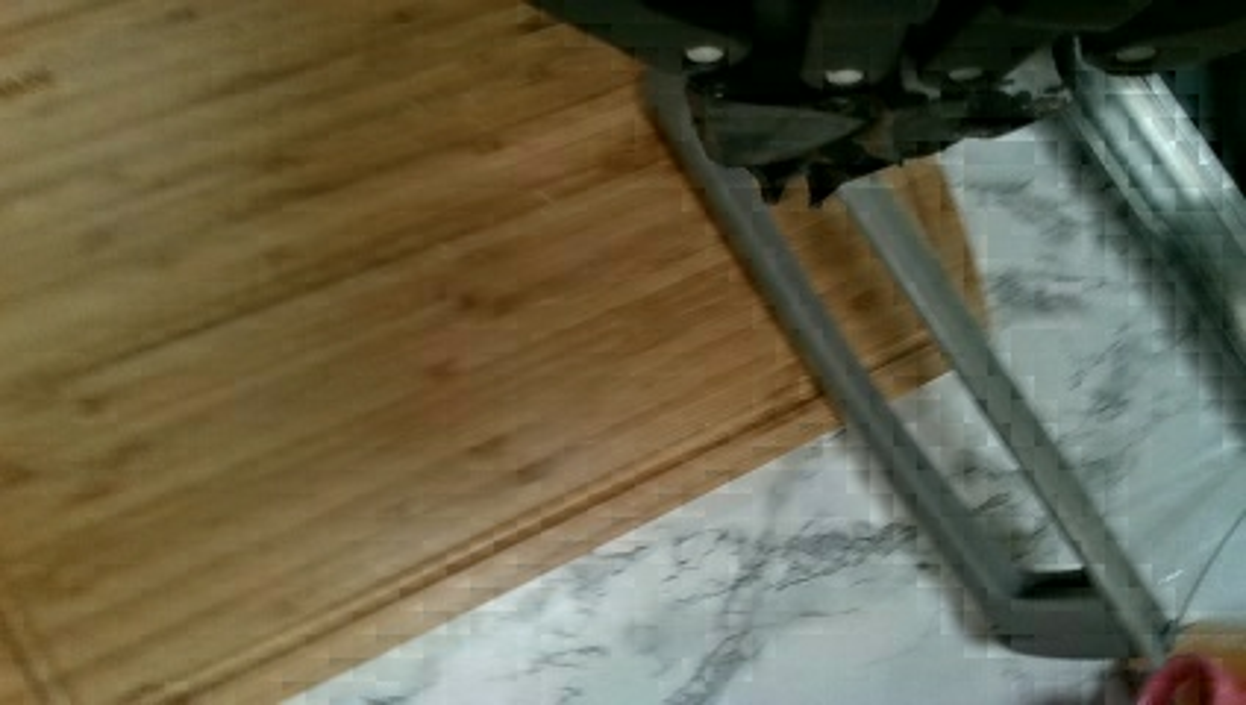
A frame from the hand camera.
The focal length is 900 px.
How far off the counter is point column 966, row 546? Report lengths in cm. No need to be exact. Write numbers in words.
four centimetres

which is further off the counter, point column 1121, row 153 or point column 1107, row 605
point column 1107, row 605

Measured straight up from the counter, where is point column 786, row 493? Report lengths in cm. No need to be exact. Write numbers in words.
zero centimetres

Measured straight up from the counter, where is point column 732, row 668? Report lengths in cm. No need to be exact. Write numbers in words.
zero centimetres

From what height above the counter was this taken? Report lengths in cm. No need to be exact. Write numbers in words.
thirty-seven centimetres

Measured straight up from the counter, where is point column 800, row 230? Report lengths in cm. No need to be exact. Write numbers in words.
two centimetres

